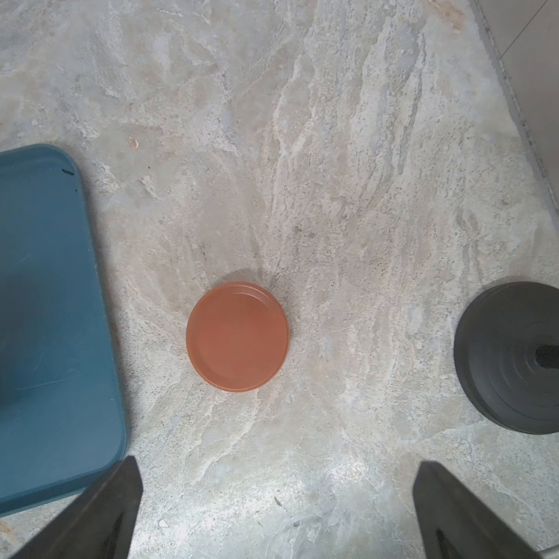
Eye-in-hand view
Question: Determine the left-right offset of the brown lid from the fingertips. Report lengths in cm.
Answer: Left 3.2 cm.

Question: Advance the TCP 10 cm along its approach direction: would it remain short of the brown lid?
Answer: Yes.

